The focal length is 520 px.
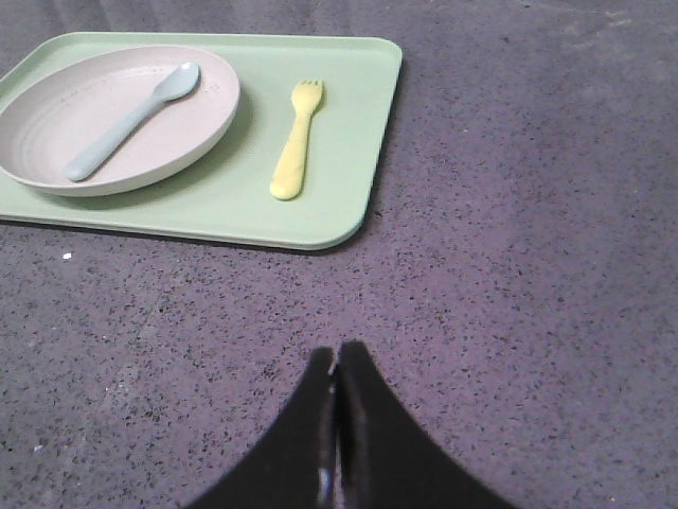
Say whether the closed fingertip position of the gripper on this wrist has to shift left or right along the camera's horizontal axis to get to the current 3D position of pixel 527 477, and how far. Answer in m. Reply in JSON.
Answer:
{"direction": "right", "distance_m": 0.083}

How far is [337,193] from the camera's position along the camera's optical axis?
373mm

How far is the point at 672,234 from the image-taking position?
0.33 metres

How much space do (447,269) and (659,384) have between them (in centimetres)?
12.2

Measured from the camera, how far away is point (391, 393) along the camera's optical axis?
91mm

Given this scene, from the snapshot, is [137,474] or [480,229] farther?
[480,229]

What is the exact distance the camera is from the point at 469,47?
0.50m

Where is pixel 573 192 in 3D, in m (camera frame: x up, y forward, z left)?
(0.034, 0.357, -0.162)

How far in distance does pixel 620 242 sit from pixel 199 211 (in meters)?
0.28

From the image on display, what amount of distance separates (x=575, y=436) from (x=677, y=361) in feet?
0.24

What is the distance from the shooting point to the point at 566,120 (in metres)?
0.41

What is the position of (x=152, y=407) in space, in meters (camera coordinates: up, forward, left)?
(-0.087, 0.276, 0.096)

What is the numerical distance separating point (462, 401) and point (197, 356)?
0.14 metres

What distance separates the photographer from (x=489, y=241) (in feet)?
1.10

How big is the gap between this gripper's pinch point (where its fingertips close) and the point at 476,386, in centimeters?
17.3

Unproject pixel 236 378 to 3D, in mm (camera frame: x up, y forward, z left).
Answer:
(-73, 283, 54)

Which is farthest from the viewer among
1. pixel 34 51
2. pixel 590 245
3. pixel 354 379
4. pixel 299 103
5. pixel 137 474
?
pixel 34 51

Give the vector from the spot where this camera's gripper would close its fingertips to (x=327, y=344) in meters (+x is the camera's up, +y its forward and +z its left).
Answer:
(-0.025, 0.176, 0.007)

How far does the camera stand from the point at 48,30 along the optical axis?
594 millimetres

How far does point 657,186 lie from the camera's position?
1.164ft

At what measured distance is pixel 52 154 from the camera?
424mm

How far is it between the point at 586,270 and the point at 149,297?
0.27 metres

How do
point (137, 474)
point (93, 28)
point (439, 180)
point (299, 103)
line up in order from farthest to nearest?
point (93, 28) → point (299, 103) → point (439, 180) → point (137, 474)

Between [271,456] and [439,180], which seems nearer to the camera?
[271,456]

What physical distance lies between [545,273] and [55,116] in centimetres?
41.9

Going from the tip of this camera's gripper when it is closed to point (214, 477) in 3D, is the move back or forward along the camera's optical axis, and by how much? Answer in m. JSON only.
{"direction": "forward", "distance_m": 0.132}

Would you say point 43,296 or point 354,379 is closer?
point 354,379
